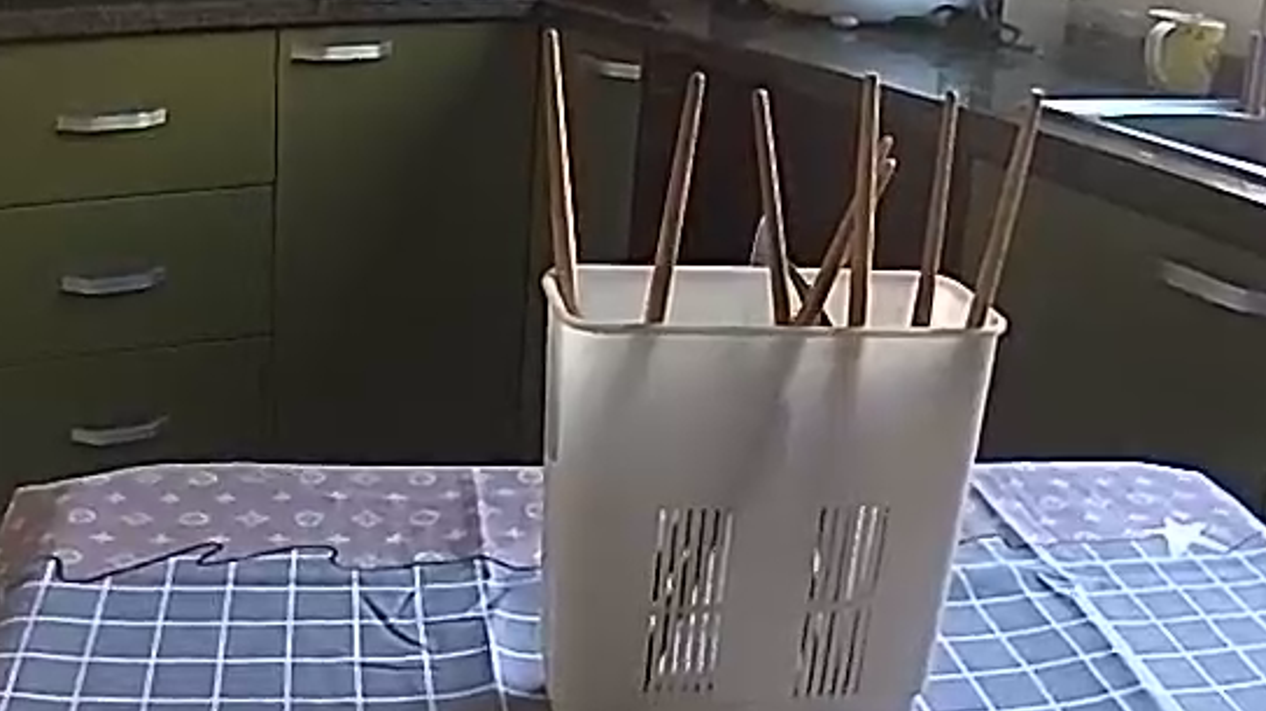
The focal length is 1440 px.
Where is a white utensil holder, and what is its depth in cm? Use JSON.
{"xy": [756, 490], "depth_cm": 45.3}
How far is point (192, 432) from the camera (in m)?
2.01
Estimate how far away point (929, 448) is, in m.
0.46
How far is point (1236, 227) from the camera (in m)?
1.08
